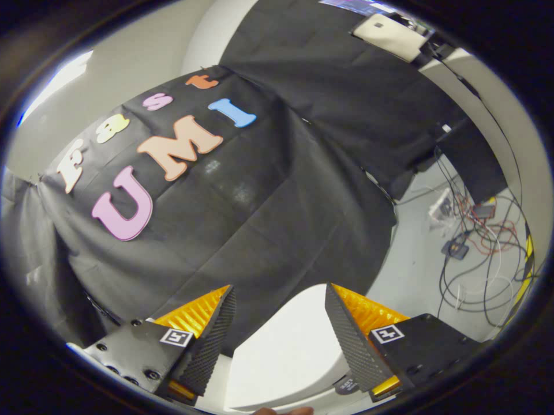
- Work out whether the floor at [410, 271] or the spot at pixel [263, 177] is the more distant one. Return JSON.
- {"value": "spot at pixel [263, 177]"}
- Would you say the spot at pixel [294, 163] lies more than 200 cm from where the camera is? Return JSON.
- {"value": false}
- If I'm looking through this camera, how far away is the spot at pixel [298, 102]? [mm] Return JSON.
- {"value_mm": 998}
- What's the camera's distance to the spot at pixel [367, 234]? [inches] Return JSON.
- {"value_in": 33.8}
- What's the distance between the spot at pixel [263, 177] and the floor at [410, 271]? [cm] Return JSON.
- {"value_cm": 77.8}
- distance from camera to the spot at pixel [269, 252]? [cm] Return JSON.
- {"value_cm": 72.0}
